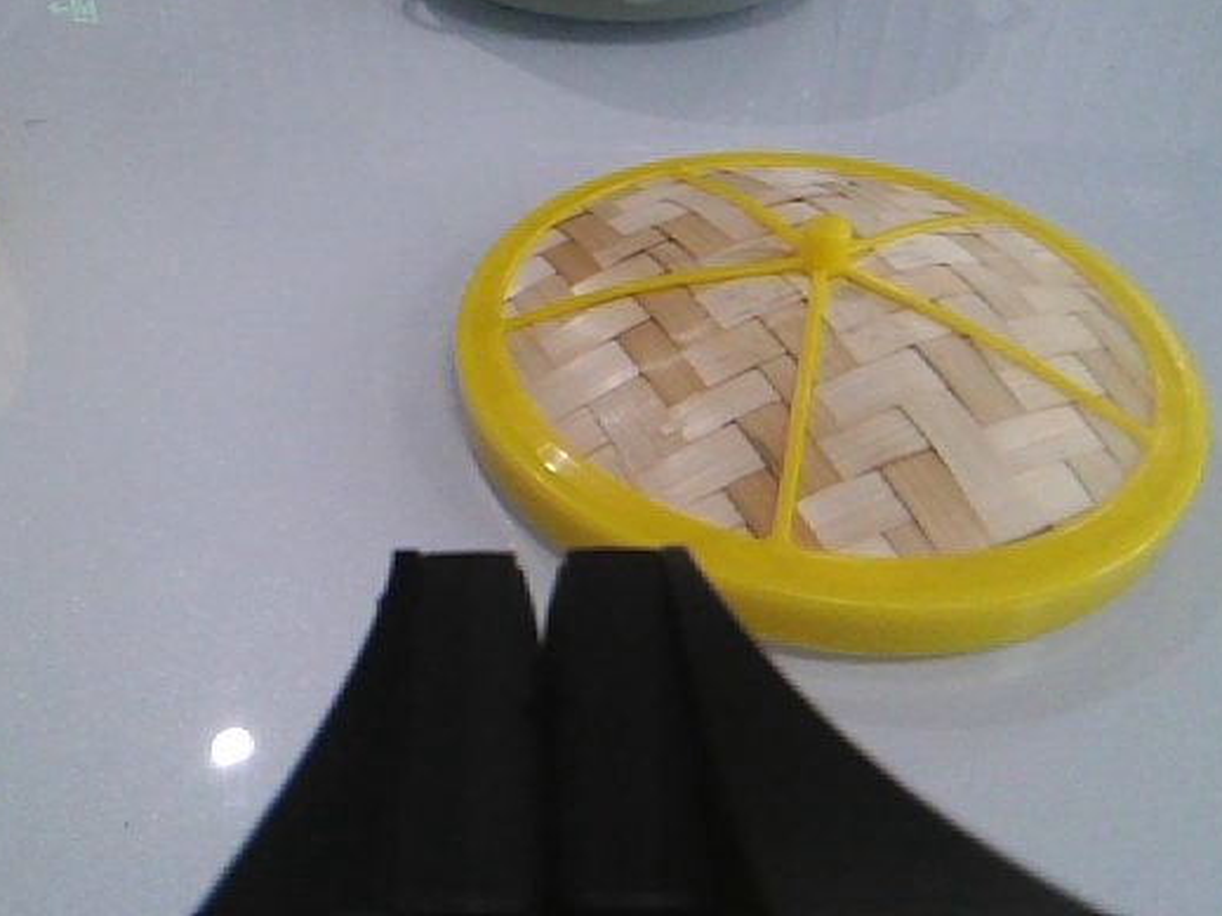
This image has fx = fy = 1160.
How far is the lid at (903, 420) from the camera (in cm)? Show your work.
Physical span ~ 20.7 cm
Opposite edges: (461, 310), (1190, 492)
Span in pixels = sqrt((1190 - 461)**2 + (492 - 310)**2) = 751 px
Depth = focal length * physical span / span in pixels = 1160 * 20.7 / 751 = 32.0 cm
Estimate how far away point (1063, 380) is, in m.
0.323
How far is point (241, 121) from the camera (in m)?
0.510
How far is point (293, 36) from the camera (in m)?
0.584
